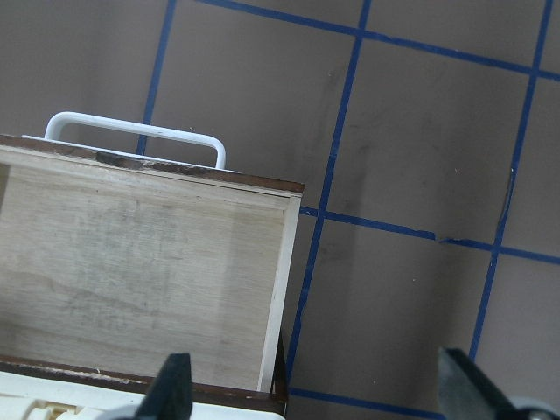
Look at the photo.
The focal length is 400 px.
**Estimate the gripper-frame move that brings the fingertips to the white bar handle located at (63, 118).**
21.7 centimetres left / 12.3 centimetres up / 22.9 centimetres forward

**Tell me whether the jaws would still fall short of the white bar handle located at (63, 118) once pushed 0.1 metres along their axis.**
Yes

